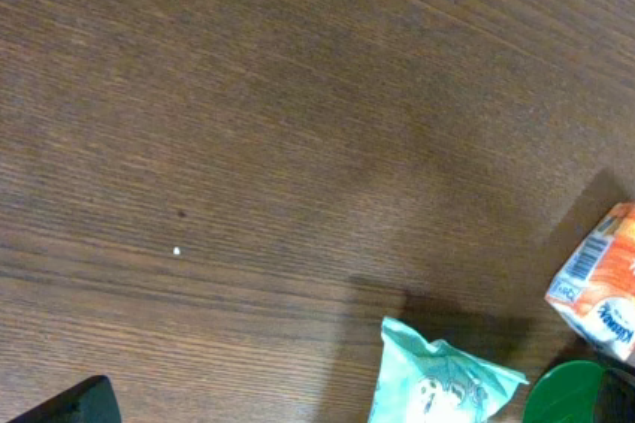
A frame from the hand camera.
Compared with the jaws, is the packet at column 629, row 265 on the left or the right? right
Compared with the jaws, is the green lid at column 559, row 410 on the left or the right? right
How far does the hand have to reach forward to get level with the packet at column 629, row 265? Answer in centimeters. 15.4 cm
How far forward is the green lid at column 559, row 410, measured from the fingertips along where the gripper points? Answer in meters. 0.117 m
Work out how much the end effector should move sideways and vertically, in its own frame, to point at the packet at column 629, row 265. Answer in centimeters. right 14.6 cm, down 5.9 cm
